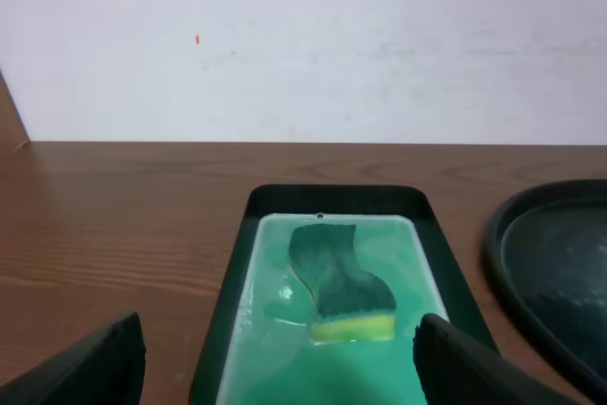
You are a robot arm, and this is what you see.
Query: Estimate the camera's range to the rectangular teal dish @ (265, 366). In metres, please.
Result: Estimated at 0.263 m.
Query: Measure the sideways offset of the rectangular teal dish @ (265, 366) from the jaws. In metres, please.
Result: 0.009 m left or so.
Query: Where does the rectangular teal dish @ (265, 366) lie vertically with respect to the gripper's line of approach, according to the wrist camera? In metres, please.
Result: Around 0.149 m down, I think.
